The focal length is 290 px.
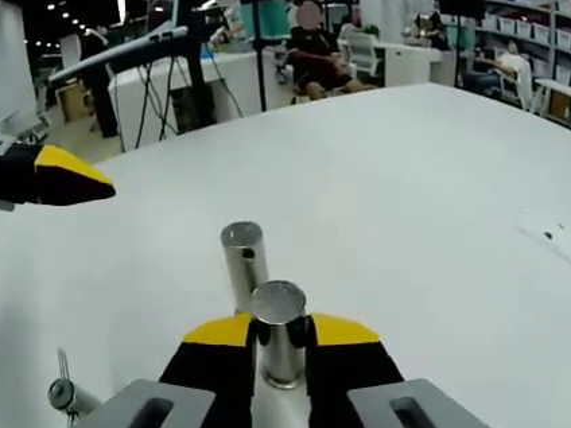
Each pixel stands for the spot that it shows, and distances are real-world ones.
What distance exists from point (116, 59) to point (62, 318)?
0.42 m

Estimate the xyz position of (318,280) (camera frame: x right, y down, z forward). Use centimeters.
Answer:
(2.2, 4.4, 18.4)

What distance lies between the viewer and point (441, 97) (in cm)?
59.4

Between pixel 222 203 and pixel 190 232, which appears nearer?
pixel 190 232

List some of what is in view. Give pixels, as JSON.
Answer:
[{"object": "seated person", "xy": [315, 63]}]

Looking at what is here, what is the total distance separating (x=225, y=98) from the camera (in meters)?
1.84

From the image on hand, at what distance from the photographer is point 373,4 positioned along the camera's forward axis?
14.722 feet

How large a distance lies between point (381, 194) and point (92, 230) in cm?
28.6

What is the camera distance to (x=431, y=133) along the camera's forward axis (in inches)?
15.36

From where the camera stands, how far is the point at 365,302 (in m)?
0.17

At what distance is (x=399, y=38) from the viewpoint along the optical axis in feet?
15.42

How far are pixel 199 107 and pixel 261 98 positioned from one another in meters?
1.11

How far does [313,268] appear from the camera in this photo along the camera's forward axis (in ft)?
0.64

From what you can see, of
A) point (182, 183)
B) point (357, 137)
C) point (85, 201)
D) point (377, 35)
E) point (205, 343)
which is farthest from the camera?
point (377, 35)

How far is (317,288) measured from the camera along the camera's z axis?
0.18 metres

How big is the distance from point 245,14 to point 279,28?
0.26 m

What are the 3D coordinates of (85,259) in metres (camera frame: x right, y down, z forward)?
(-0.172, 0.043, 0.202)

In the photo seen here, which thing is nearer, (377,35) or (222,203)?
(222,203)
